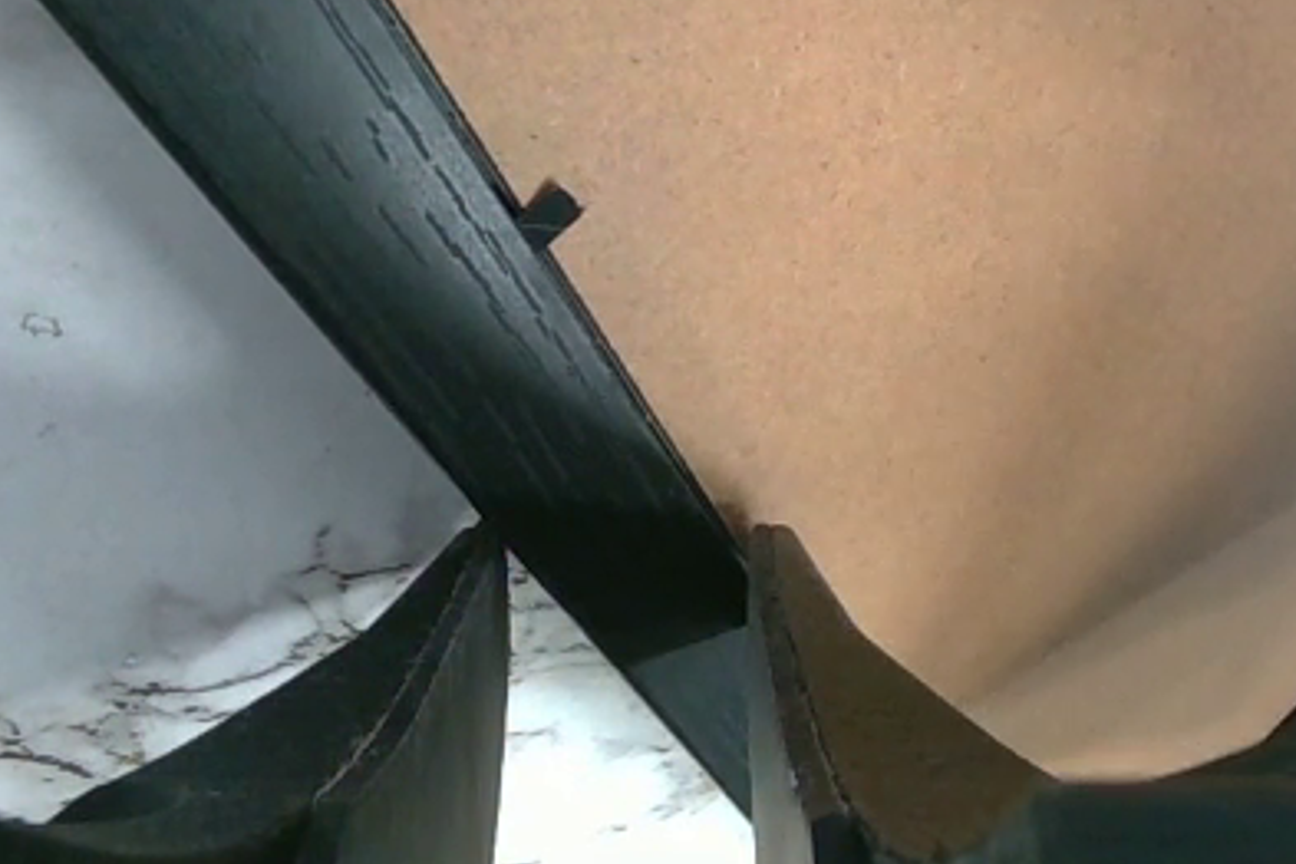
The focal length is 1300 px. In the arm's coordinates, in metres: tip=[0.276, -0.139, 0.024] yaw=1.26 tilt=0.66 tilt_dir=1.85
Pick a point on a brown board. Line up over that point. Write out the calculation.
Brown board: pixel (1109, 47)
Going straight down, the gripper lands at: (625, 555)
Error right in the picture ≈ 0.062 m
Error up in the picture ≈ 0.050 m
Picture right, in the arm's axes = (cos(yaw), sin(yaw)) = (cos(1.26), sin(1.26)) = (0.306, 0.952)
Picture up, in the arm's axes = (-sin(yaw), cos(yaw)) = (-0.952, 0.306)
Move = error right · picture right + error up · picture up = 0.062 · (0.306, 0.952) + 0.050 · (-0.952, 0.306) = (-0.029, 0.074) m
Target = tip + move = (0.276, -0.139) + (-0.029, 0.074) = (0.247, -0.065) m
Length of the move = √((-0.029)² + 0.074²) = 0.079 m
Lined up to begin with (within 0.02 m)? 0.079 ≥ 0.02, so no
